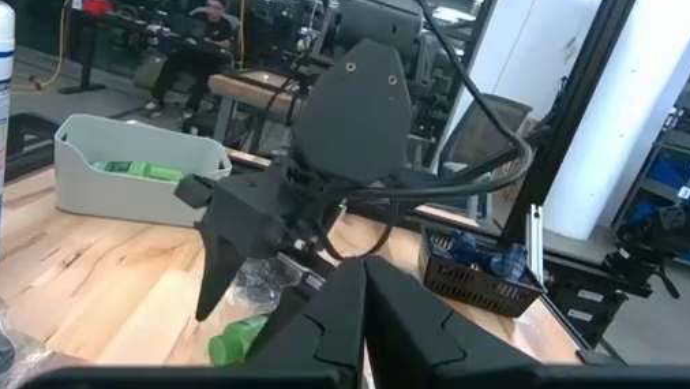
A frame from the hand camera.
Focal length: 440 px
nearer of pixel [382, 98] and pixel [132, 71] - Pixel [382, 98]
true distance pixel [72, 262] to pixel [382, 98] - 13.2 in
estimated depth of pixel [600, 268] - 33.7 in
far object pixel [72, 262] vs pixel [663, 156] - Pixel [663, 156]
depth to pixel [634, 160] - 146.6 in
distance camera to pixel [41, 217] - 17.9 in
